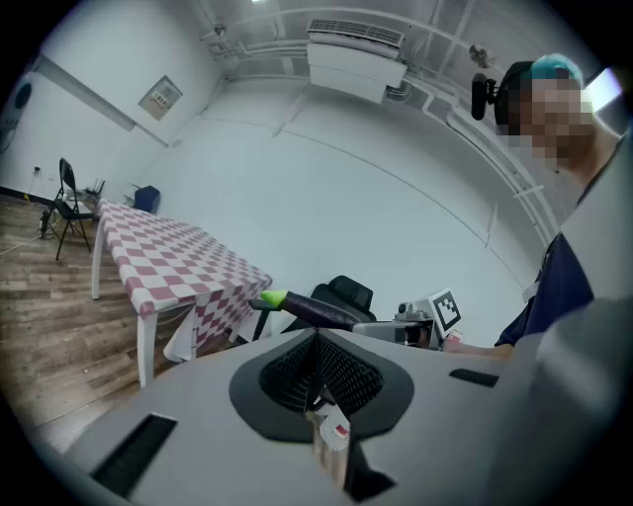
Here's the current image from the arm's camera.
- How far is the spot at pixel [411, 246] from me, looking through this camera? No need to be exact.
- The spot at pixel [411, 246] sits about 115 cm away.
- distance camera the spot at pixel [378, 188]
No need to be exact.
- Its depth is about 117 cm.
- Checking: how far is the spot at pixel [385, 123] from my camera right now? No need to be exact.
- It's about 117 cm away.
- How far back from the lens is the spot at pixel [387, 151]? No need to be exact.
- Roughly 116 cm from the viewpoint.
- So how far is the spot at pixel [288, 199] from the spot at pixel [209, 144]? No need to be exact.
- My estimate is 133 cm.
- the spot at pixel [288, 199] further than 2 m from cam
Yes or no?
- no
